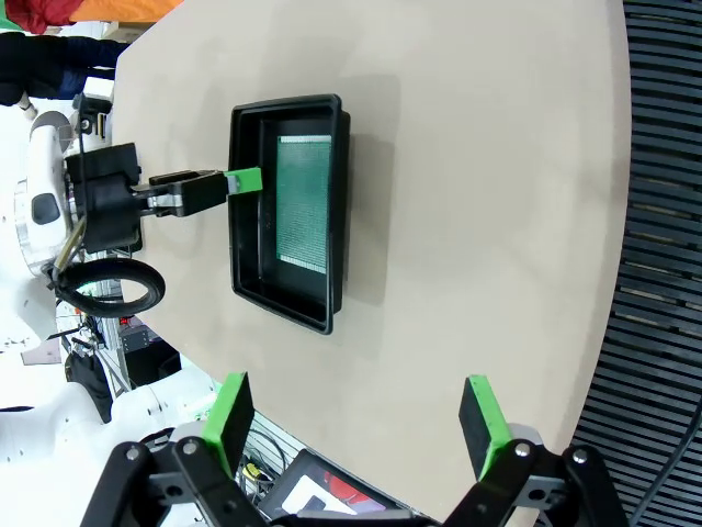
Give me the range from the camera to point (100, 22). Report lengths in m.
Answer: Looks like 2.383 m.
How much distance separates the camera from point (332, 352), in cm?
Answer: Point (332, 352) sits about 38.4 cm away.
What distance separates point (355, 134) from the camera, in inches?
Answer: I'd say 12.4 in.
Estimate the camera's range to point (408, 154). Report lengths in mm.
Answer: I'd estimate 286 mm.
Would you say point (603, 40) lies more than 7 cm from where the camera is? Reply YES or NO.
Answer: YES
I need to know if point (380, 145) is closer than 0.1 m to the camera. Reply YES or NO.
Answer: NO
